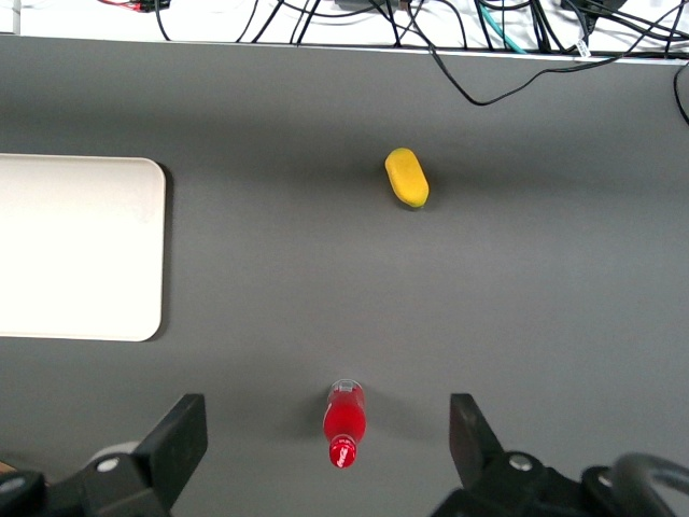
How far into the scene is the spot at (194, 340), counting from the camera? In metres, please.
0.607 metres
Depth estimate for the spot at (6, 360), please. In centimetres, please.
60.7 centimetres
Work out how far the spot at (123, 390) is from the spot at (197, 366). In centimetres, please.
11.6 centimetres
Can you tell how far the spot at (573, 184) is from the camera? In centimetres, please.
61.0 centimetres
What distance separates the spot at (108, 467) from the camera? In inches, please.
3.8 inches
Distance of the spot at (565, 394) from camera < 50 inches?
yes
